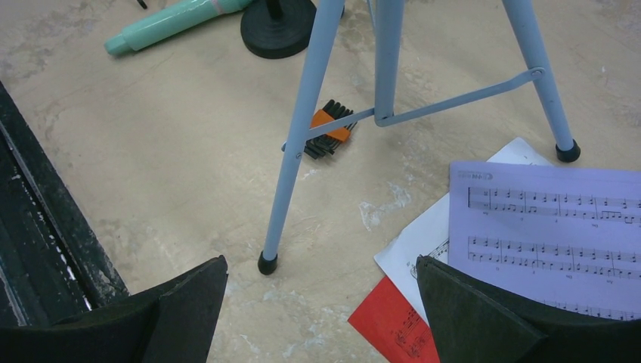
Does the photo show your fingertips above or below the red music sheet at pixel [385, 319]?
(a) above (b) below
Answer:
(a) above
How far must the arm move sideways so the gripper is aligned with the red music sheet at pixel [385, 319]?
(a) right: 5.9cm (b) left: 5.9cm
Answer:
(a) right: 5.9cm
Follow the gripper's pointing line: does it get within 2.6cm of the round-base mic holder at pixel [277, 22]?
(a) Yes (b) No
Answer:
(b) No
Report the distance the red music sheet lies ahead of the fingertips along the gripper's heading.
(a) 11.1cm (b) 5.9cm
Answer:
(b) 5.9cm
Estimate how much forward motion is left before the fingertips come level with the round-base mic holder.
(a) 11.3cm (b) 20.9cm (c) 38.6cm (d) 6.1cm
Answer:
(c) 38.6cm
